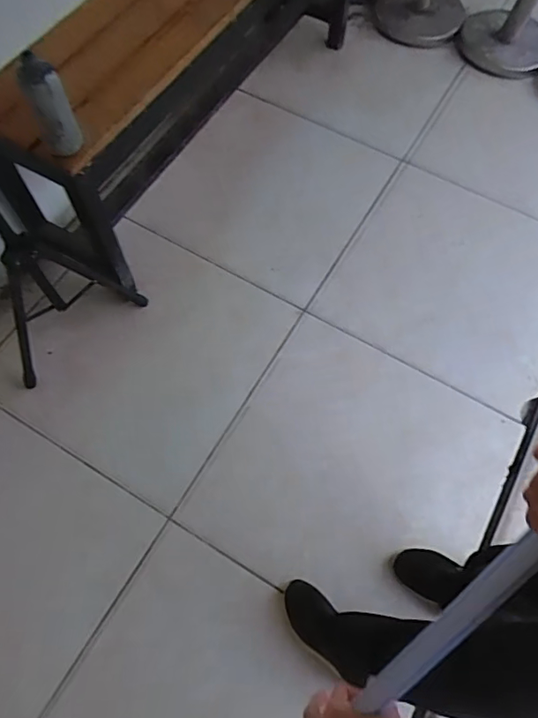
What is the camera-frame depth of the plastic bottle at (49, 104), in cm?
82.7
